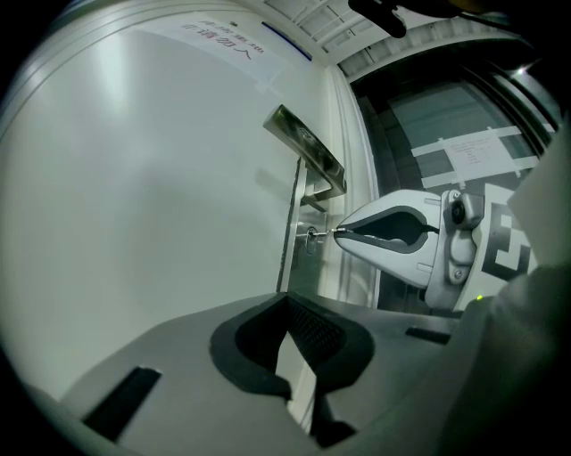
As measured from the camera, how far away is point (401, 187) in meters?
0.392

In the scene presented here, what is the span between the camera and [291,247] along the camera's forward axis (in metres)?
0.167

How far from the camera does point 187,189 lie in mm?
102

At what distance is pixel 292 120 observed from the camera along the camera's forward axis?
0.313 ft

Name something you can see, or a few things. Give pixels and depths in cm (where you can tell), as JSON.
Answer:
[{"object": "printed notice", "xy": [223, 44]}, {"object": "keyhole", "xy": [310, 240], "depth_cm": 18.6}]

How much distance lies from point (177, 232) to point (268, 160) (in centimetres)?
13.3

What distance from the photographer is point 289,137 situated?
0.348 ft

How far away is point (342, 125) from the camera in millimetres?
289

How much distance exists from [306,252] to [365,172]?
10.04 inches

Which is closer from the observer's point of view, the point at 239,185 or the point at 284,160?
the point at 239,185

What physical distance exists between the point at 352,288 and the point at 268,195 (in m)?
0.199

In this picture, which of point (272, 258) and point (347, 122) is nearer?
point (272, 258)

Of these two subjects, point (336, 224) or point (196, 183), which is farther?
point (336, 224)

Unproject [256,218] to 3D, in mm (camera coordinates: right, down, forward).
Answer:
(-34, -10, 145)

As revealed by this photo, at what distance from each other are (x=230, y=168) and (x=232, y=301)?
0.136 metres

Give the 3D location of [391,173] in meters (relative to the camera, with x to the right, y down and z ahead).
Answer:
(0.402, -0.212, 0.425)

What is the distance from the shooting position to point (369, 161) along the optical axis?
31.2 centimetres

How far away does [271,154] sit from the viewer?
0.548 ft
